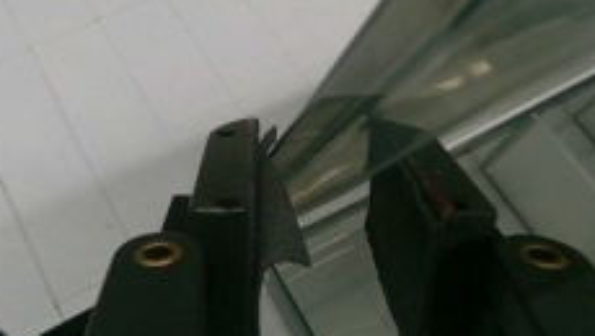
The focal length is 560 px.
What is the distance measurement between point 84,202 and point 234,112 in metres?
0.066

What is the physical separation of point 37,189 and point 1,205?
0.013 metres

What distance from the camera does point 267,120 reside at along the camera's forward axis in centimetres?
21.9

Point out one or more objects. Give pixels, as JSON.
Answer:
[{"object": "clear plastic lid", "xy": [541, 11]}]

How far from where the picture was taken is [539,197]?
0.194 m

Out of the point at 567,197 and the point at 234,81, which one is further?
the point at 234,81

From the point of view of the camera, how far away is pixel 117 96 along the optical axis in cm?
21.7

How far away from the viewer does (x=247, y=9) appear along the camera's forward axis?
0.786 feet

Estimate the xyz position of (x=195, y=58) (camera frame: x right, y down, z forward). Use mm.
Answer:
(-42, -45, 227)

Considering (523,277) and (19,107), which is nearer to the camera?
(523,277)

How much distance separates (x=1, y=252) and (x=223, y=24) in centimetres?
12.4

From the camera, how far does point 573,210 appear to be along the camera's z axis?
0.185 m

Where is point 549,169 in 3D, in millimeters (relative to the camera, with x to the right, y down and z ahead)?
(80, 0, 184)

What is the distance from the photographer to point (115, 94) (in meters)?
0.217

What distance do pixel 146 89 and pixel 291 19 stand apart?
0.069 m

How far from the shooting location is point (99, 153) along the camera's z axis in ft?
0.677

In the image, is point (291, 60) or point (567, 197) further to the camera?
point (291, 60)

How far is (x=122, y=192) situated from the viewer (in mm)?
201
